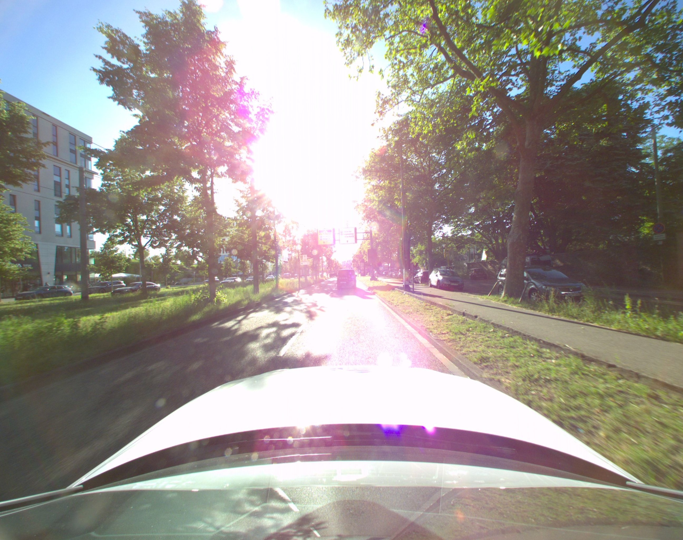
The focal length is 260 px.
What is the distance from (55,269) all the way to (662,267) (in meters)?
63.5

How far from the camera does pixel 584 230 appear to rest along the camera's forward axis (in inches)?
843

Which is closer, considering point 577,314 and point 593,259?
point 577,314

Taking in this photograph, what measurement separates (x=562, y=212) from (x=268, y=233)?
87.7 feet

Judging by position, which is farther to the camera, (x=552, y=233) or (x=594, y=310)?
(x=552, y=233)

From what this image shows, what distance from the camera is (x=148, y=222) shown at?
22.4 m

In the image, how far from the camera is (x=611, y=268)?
56.7 ft

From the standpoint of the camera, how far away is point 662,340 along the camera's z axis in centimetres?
440

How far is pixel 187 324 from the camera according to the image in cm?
725

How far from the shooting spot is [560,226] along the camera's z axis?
24.9m

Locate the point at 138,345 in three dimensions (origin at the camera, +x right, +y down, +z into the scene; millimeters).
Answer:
(-4303, 1579, 5292)

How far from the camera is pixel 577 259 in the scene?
20.5 m

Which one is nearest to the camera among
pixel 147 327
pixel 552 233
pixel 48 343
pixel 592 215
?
pixel 48 343

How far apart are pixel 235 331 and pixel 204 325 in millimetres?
1620

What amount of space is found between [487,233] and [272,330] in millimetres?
31619

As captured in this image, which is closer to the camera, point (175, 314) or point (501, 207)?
point (175, 314)

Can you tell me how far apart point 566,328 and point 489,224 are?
29618 millimetres

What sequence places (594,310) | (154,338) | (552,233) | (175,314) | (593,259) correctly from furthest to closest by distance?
(552,233) > (593,259) > (175,314) > (594,310) > (154,338)

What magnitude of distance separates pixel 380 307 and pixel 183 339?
7.12 m

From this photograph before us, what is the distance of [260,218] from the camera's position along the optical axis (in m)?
20.7

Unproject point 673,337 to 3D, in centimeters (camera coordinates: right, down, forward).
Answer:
(563, 117, 440)

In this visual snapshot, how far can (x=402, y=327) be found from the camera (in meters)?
6.96

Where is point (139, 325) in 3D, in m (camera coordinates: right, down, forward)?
(-5.00, 1.36, 6.19)
